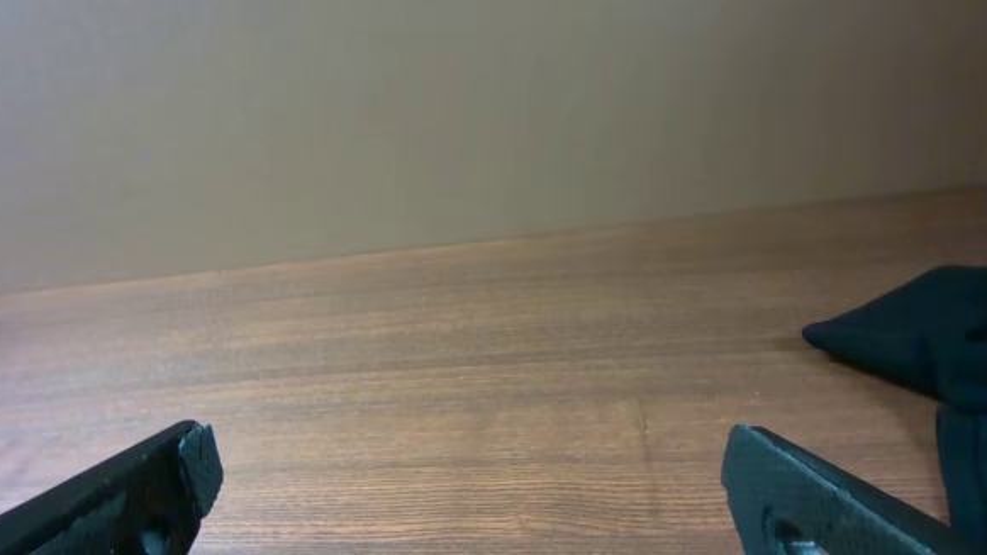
How far forward of the tool tip is the black garment at 930,336, along the tool axis, in centimeters? Digits only.
21.9

Left of the end effector or right of it, where's the black garment at 930,336?
right

